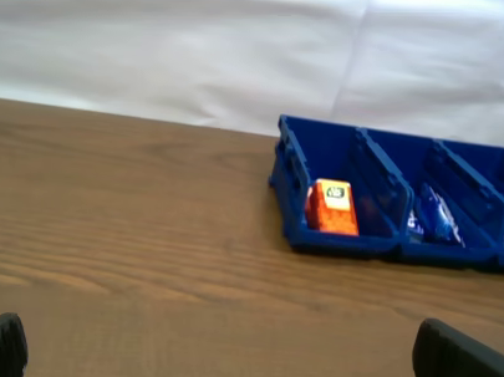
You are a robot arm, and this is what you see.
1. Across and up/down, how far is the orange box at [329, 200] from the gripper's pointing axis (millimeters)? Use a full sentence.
The alignment correction needed for the orange box at [329, 200] in gripper coordinates is 96mm right and 108mm down.
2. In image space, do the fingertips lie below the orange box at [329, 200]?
Yes.
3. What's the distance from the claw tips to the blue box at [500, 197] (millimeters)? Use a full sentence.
Right now, the blue box at [500, 197] is 395mm from the gripper tips.
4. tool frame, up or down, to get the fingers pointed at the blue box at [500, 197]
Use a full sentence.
For pointing at the blue box at [500, 197], the required vertical shift in the gripper's own frame is down.
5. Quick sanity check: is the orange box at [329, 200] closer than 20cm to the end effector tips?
no
